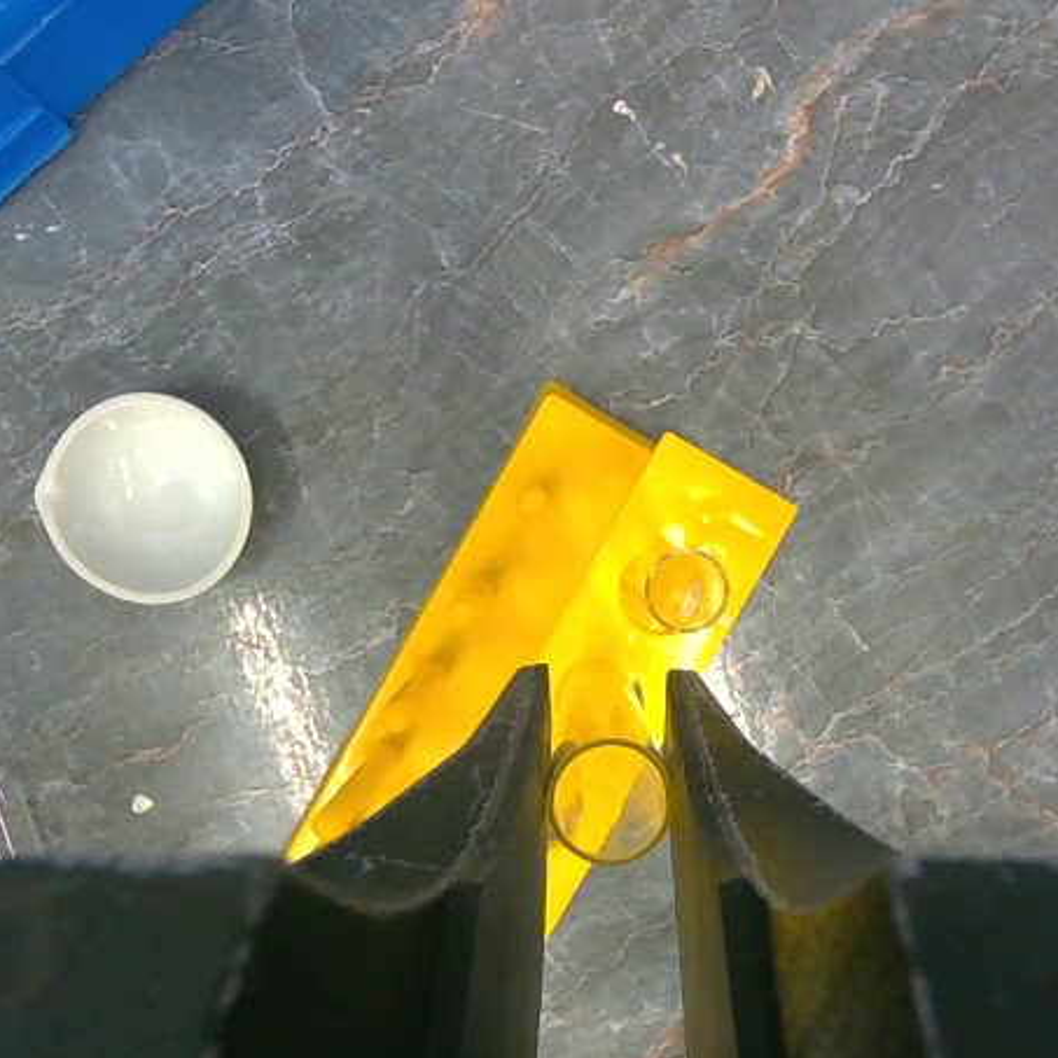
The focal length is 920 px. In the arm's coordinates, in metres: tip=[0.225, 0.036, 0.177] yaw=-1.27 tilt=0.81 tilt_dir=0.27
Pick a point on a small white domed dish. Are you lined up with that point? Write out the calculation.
Small white domed dish: at (143, 489)
Going straight down, the gripper lands at: (604, 628)
Error right in the image ≈ -0.147 m
Error up in the image ≈ 0.038 m
Image right, in the arm's axes = (cos(yaw), sin(yaw)) = (cos(-1.27), sin(-1.27)) = (0.296, -0.955)
Image up, in the arm's axes = (-sin(yaw), cos(yaw)) = (0.955, 0.296)
Move = error right × image right + error up × image up = -0.147 × (0.296, -0.955) + 0.038 × (0.955, 0.296) = (-0.007, 0.152) m
New position = tip + move = (0.225, 0.036) + (-0.007, 0.152) = (0.218, 0.188) m
Distance to move = √((-0.007)² + 0.152²) = 0.152 m
Lined up (within 0.02 m)? 0.152 ≥ 0.02, so no
